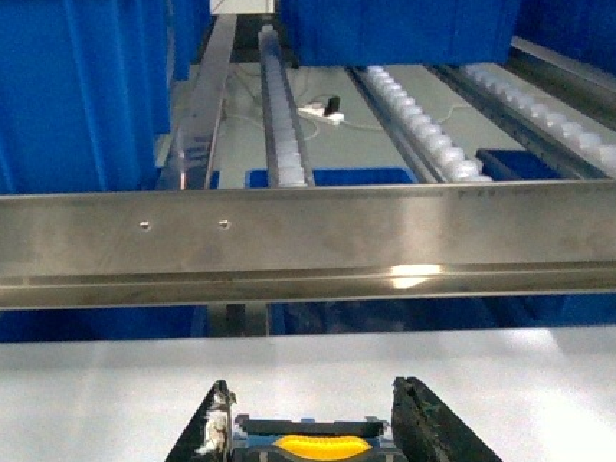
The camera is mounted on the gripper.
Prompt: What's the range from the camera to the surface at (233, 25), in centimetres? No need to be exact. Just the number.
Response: 106

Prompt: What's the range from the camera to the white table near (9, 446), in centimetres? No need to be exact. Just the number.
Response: 42

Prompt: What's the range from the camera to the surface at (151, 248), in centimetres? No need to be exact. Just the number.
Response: 42

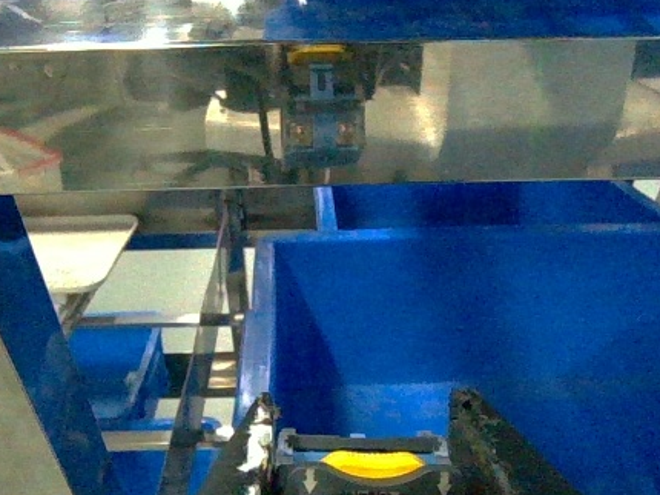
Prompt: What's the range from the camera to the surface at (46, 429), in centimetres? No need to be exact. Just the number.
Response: 22

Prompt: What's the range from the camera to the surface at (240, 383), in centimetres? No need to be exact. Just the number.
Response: 37

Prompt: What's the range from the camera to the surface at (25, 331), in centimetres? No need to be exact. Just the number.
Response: 20

